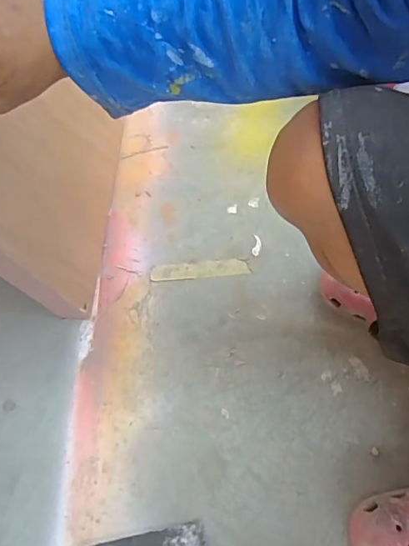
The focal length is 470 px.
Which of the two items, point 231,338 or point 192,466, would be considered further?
point 231,338

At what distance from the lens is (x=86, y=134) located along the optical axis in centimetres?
62.6

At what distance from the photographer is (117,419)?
1.920 feet

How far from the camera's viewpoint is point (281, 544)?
0.519 metres

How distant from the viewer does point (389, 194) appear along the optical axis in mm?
284

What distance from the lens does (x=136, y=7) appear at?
0.317 m

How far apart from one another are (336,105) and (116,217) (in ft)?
1.502

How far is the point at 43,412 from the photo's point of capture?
0.593m

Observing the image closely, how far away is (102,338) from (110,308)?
4.3 centimetres

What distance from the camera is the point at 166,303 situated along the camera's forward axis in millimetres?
641

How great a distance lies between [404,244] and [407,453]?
353mm

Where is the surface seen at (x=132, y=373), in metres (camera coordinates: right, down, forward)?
(-0.093, 0.129, 0.605)

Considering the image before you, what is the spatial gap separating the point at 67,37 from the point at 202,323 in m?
0.391

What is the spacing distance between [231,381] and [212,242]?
0.658 ft

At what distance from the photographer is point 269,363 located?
603mm

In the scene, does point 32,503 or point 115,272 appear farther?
point 115,272

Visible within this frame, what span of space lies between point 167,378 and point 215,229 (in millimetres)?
225

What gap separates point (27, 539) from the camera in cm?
53.8

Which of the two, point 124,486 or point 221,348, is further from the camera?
point 221,348

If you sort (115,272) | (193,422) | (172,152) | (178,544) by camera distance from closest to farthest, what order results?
(178,544)
(193,422)
(115,272)
(172,152)

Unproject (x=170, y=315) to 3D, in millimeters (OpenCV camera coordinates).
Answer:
(-46, 57, 633)

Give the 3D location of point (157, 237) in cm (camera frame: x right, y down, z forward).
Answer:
(-6.8, -5.2, 68.3)

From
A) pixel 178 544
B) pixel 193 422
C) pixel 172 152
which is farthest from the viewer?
pixel 172 152
